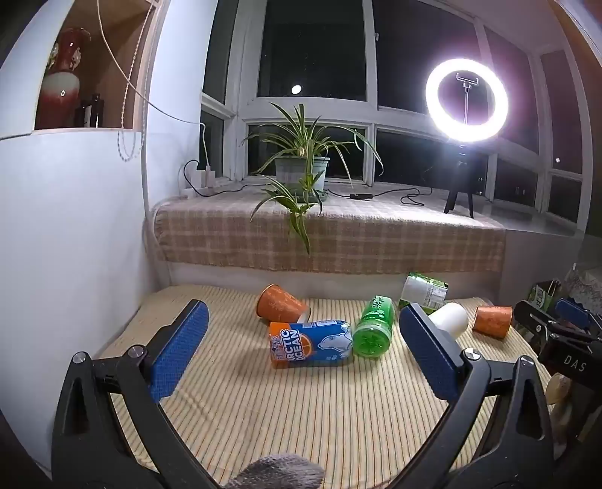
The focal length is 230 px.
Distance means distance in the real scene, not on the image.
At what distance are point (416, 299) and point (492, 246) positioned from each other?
0.299 meters

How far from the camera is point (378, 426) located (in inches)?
8.31

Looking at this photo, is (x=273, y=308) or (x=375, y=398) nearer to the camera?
(x=375, y=398)

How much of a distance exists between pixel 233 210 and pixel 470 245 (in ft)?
1.887

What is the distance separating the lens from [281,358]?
0.304 metres

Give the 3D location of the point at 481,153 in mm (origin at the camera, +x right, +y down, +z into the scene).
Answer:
(1176, -558, 1103)

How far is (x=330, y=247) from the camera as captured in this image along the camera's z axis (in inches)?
19.10

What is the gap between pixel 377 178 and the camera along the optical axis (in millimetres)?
1191

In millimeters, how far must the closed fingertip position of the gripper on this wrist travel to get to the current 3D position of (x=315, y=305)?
372

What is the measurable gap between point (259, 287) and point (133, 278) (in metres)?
0.308

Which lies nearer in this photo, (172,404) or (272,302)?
(172,404)

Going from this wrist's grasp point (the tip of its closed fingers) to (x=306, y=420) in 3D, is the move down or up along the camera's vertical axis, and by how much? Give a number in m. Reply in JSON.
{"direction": "down", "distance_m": 0.196}

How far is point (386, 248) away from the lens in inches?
18.90

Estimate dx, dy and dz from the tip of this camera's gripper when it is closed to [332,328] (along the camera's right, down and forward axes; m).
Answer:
(0.046, 0.098, 0.190)

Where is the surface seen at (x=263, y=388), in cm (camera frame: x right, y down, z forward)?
(-5.3, 21.2, 27.6)

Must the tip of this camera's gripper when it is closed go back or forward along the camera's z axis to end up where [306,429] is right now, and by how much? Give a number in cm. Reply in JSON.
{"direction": "forward", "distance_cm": 8.4}

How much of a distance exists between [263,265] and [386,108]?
106.5cm

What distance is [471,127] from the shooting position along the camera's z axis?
0.459 metres

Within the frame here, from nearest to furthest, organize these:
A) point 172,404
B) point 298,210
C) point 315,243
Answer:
point 172,404 → point 298,210 → point 315,243

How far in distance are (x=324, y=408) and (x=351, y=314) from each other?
0.234 meters

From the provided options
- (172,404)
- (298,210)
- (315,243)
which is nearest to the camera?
(172,404)

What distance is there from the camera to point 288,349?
303 millimetres

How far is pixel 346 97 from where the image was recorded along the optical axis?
1.044 meters

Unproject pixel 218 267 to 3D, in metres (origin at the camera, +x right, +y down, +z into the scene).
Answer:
(-0.192, 0.068, 0.513)

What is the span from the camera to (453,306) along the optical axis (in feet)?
1.146

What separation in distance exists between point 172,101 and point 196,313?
0.662 m
